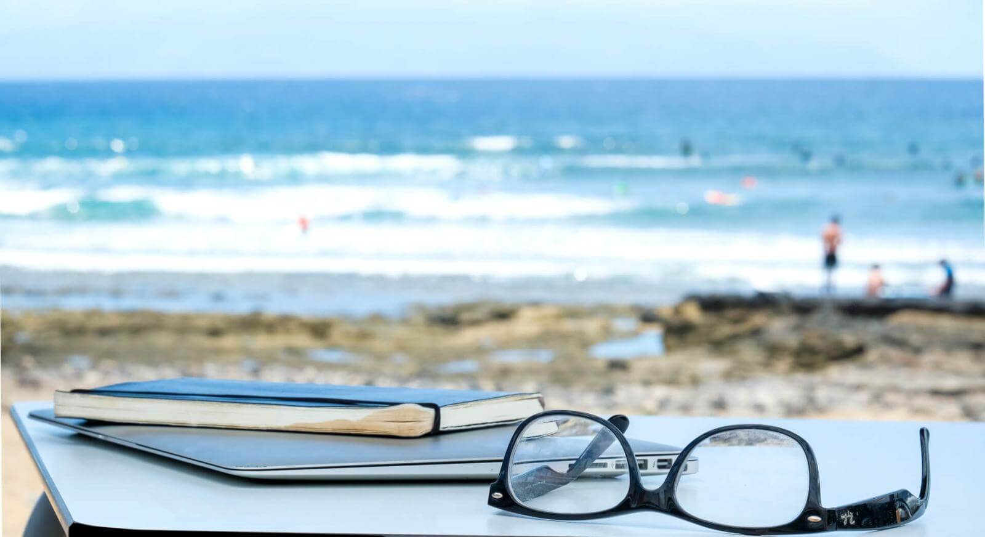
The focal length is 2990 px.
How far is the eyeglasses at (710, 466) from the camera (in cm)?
124.7
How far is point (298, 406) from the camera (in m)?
1.33
